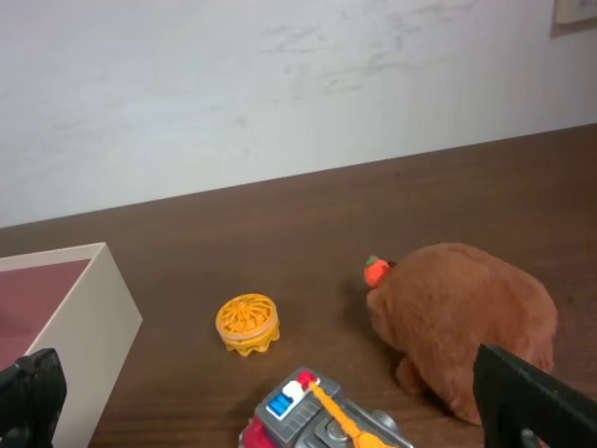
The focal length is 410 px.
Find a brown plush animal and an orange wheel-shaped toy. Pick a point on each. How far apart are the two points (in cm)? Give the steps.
Brown plush animal: pixel (465, 316), depth ≈ 22.7 cm
Orange wheel-shaped toy: pixel (245, 320), depth ≈ 32.6 cm
Gap across the image ≈ 13.0 cm
Depth gap = 32.6 − 22.7 = 9.9 cm
Total distance = √(gap across the image² + depth gap²) = √(13.0² + 9.9²) = 16.3 cm
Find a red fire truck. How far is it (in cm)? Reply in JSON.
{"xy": [323, 417], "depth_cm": 19.0}
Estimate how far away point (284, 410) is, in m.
0.20
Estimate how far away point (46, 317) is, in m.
0.41
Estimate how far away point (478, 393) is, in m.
0.09
